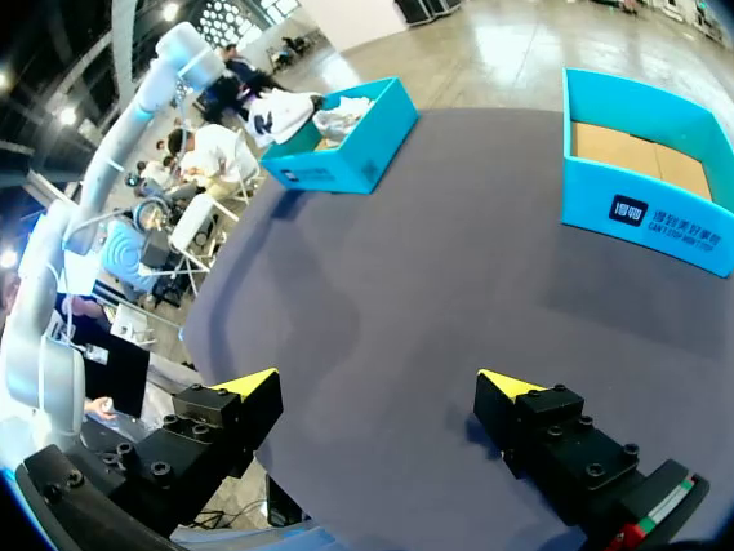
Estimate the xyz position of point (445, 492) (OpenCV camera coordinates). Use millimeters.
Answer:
(104, 300, 275)

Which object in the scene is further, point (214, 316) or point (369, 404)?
point (214, 316)

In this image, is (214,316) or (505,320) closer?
(505,320)

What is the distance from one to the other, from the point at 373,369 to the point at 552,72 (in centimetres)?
290.3

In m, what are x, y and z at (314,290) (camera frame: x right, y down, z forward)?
(-0.111, 0.032, 0.560)

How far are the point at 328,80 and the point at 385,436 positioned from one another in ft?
16.121

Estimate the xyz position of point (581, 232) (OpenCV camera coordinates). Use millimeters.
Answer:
(336, -68, 326)

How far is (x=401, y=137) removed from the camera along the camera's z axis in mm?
626

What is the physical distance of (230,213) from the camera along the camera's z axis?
1.676 metres

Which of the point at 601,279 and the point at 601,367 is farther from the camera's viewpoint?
the point at 601,279

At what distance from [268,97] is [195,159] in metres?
1.968

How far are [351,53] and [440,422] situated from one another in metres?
6.042

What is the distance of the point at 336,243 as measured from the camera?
23.21 inches

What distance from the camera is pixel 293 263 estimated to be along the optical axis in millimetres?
637

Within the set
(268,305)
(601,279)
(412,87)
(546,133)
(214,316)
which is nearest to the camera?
(601,279)

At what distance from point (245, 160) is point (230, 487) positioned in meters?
2.667

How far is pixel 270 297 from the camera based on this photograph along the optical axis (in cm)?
63.2

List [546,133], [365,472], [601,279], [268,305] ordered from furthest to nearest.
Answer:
[268,305] → [546,133] → [365,472] → [601,279]

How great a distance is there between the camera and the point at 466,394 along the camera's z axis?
32.9cm

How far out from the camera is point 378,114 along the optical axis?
0.547 metres

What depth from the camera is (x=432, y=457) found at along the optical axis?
309 mm

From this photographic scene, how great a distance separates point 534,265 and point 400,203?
0.297 meters

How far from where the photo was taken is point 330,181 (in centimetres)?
63.3
